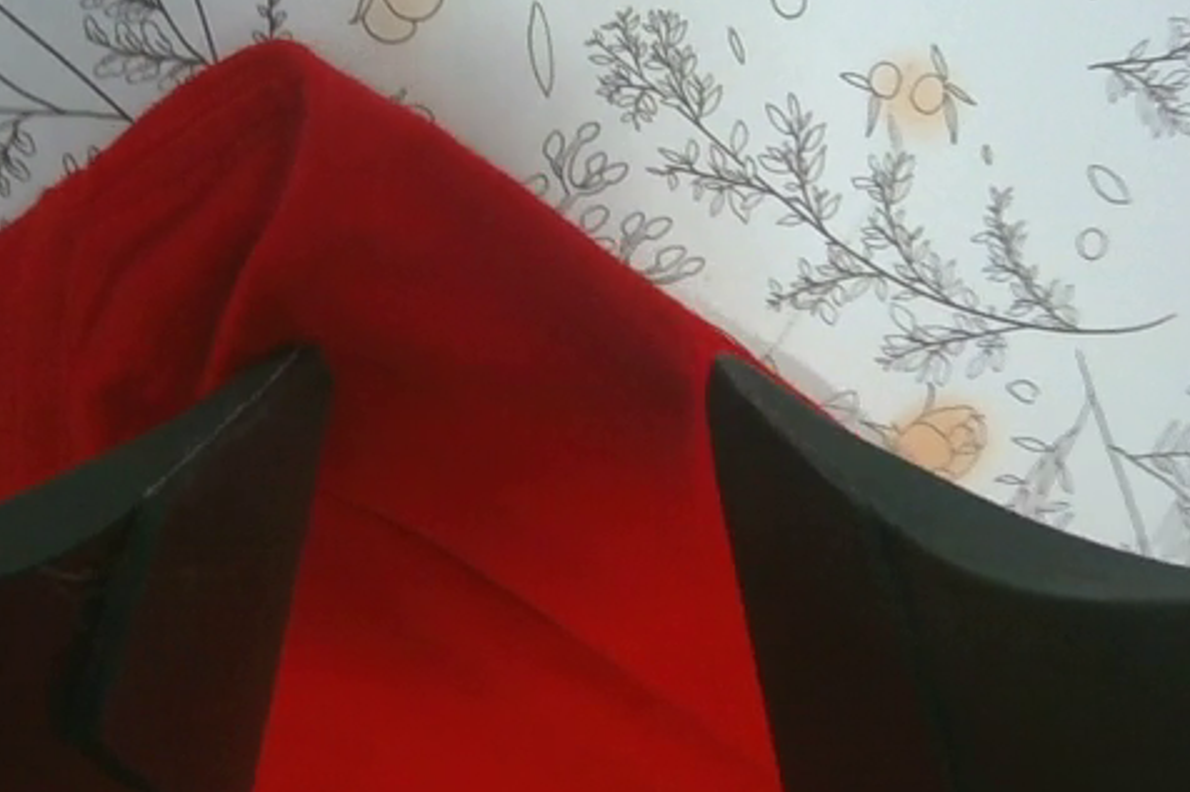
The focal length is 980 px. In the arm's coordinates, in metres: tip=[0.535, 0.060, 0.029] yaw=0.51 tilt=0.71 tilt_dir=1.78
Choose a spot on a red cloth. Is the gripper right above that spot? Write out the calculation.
Red cloth: pixel (521, 668)
Going straight down, the gripper lands at: (502, 367)
Offset right in the image: about 0.004 m
Offset up in the image: about -0.055 m
Image right, in the arm's axes = (cos(yaw), sin(yaw)) = (cos(0.51), sin(0.51)) = (0.873, 0.488)
Image up, in the arm's axes = (-sin(yaw), cos(yaw)) = (-0.488, 0.873)
Move = offset right * image right + offset up * image up = 0.004 * (0.873, 0.488) + (-0.055) * (-0.488, 0.873) = (0.030, -0.046) m
Goal = tip + move = (0.535, 0.060) + (0.030, -0.046) = (0.565, 0.014) m
Length of the move = sqrt(0.030^2 + (-0.046)^2) = 0.055 m
Lined up (within 0.02 m)? 0.055 >= 0.02, so no
